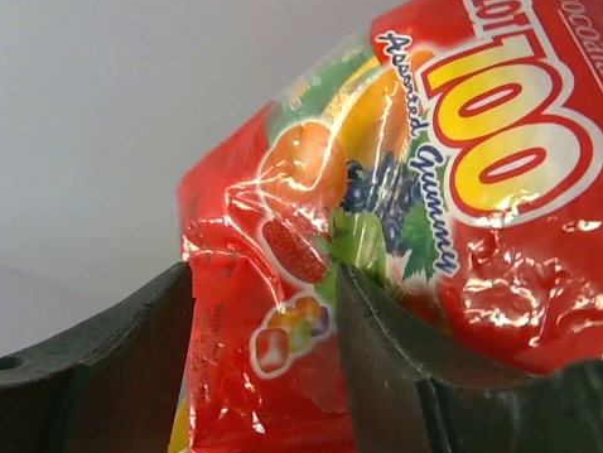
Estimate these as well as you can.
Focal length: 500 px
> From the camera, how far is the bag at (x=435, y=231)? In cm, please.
approx. 12.4 cm
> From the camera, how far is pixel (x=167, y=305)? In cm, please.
approx. 11.4 cm
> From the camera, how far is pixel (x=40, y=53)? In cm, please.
approx. 36.5 cm
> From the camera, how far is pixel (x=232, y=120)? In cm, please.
approx. 41.2 cm
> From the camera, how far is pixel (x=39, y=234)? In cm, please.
approx. 64.7 cm
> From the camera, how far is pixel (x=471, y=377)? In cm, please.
approx. 6.8 cm
